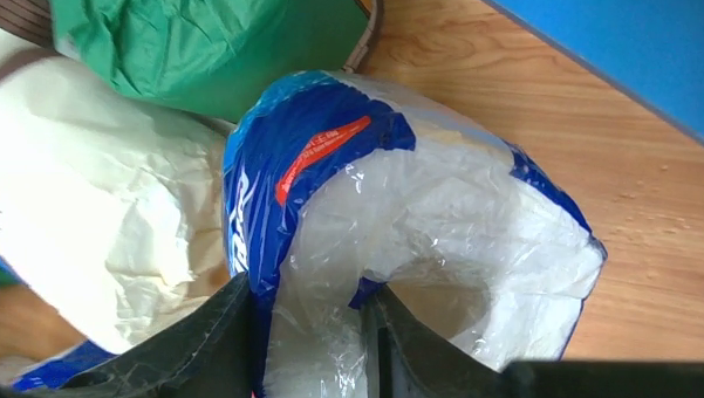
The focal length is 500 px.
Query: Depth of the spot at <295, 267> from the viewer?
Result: 11.8 cm
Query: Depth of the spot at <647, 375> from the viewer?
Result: 3.4 cm
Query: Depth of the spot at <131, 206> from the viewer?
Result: 20.3 cm
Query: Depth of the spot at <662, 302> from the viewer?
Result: 26.0 cm
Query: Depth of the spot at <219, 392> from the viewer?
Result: 9.5 cm
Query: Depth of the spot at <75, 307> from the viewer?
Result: 21.9 cm
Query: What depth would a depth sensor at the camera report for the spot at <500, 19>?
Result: 27.1 cm
